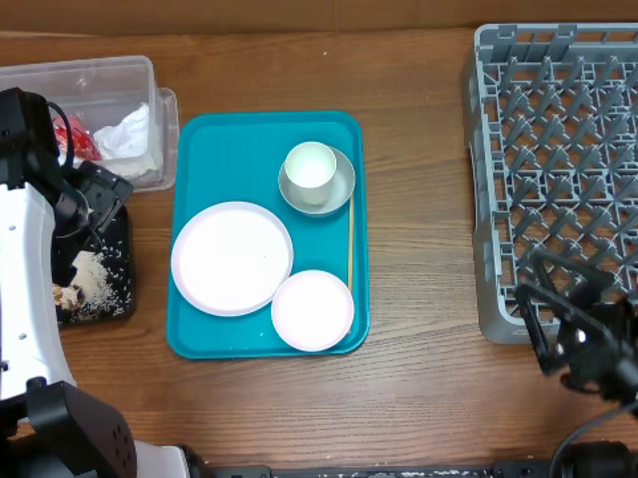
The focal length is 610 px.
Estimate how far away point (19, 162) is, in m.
0.49
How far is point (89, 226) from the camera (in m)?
0.67
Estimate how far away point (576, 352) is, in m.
0.48
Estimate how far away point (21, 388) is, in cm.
40.5
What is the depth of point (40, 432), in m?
0.40
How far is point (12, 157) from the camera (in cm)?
49.4
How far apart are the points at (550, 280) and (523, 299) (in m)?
0.10
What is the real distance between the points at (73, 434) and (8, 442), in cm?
9.8
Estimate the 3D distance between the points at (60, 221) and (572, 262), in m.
0.50
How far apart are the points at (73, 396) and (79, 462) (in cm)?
5.1
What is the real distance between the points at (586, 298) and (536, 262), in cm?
5.9
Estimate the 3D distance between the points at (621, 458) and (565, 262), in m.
0.27
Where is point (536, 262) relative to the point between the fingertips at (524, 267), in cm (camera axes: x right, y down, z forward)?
2.4, -0.3, 4.1
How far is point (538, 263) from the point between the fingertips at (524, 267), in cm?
4.9
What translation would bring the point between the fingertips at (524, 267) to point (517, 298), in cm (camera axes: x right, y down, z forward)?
-1.8, 2.4, -4.3
